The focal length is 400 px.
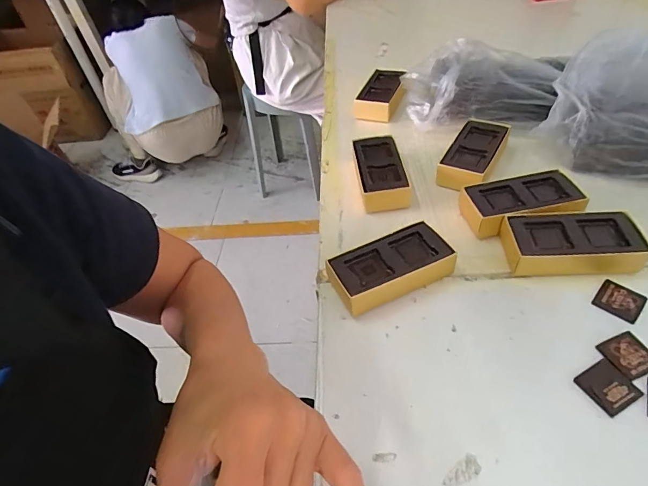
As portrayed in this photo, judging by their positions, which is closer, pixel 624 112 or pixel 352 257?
pixel 352 257

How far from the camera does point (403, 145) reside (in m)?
0.568

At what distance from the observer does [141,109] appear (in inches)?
68.41

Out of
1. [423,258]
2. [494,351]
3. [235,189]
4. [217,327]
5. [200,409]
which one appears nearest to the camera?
[200,409]

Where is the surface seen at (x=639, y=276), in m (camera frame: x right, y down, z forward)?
(0.297, 0.032, 0.373)

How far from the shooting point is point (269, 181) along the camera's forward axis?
188.3cm

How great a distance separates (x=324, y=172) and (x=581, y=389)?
372 millimetres

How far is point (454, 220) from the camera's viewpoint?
0.447 meters

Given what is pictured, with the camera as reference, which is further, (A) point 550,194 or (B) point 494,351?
(A) point 550,194

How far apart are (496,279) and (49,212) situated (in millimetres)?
369

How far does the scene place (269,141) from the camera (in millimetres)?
2258

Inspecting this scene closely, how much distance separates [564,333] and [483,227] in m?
0.127

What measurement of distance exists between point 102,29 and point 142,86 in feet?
1.658

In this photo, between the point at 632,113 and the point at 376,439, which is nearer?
the point at 376,439

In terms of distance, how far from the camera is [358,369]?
33.8cm

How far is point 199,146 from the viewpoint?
1841 millimetres

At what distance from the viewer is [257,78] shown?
1.332 meters

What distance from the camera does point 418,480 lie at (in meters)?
0.276

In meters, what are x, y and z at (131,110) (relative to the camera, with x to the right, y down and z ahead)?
(-0.839, -0.578, 1.723)

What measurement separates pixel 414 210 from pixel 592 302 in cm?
19.8

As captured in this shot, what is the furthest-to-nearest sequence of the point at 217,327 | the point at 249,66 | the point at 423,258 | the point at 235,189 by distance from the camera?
the point at 235,189, the point at 249,66, the point at 423,258, the point at 217,327

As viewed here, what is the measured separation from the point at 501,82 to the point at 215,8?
6.418 feet

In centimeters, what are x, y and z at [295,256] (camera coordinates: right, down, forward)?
(-10.5, 4.9, 148.0)
